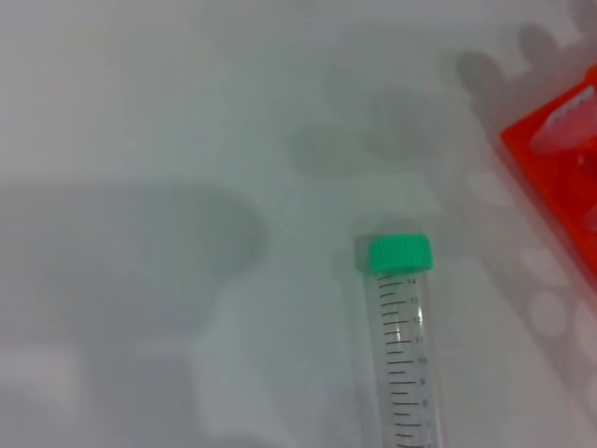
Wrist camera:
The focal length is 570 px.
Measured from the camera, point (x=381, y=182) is 203 millimeters away.
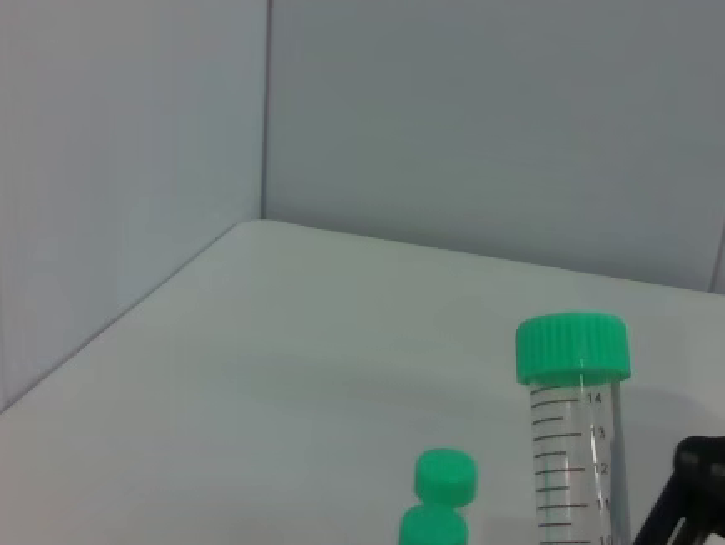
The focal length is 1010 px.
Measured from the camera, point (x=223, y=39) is 742 millimeters away.
